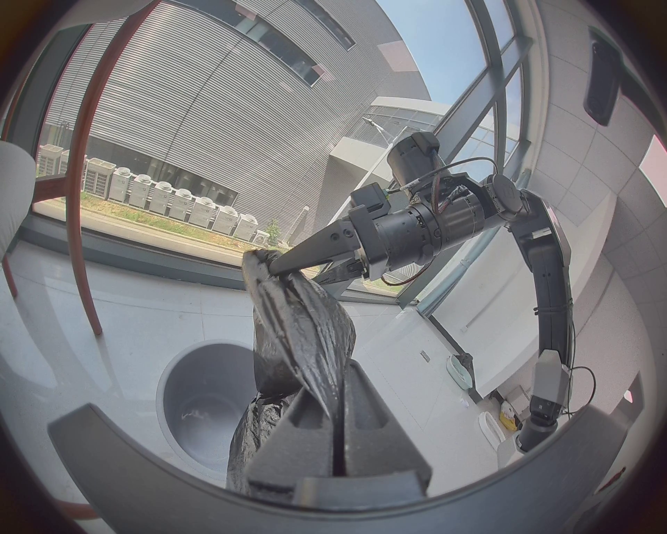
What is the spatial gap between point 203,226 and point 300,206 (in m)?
0.39

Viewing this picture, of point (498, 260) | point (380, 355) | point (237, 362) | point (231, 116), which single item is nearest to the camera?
point (237, 362)

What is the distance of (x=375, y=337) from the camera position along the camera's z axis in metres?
1.18

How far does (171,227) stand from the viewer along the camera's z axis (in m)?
0.49

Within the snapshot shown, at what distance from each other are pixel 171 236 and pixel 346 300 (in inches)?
44.60

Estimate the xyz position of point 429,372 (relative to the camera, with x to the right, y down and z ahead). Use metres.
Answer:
(0.785, 0.857, 1.242)

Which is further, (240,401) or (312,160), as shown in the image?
(312,160)

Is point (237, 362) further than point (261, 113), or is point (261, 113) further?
point (261, 113)

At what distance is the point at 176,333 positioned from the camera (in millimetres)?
400

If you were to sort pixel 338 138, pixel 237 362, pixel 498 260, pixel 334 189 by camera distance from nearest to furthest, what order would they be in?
pixel 237 362, pixel 338 138, pixel 334 189, pixel 498 260

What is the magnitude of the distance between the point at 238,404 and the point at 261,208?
63.3cm

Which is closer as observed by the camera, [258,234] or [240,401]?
[240,401]

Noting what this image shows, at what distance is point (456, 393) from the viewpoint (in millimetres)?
1239

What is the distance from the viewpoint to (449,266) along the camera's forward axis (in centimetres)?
250.7

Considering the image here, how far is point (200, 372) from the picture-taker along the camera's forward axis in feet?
0.84

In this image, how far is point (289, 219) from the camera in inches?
29.09

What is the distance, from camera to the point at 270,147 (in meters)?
0.52

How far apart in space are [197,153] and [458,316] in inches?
133.99

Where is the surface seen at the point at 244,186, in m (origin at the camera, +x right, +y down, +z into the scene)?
(-0.309, -0.282, 0.558)

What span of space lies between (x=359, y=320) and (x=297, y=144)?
1092 mm

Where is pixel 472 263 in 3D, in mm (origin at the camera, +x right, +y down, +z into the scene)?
(2238, -68, 2456)

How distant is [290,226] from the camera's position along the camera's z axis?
763mm

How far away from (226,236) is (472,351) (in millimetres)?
3366
